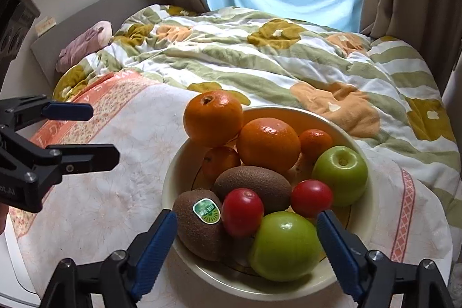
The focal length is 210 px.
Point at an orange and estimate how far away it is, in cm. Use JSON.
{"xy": [268, 142], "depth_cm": 17.9}
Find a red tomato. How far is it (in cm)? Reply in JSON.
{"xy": [242, 205], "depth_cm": 13.5}
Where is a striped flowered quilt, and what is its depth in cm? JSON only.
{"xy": [377, 89], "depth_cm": 52.7}
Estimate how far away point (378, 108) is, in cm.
49.3
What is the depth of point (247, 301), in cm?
14.6
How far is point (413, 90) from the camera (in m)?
0.56
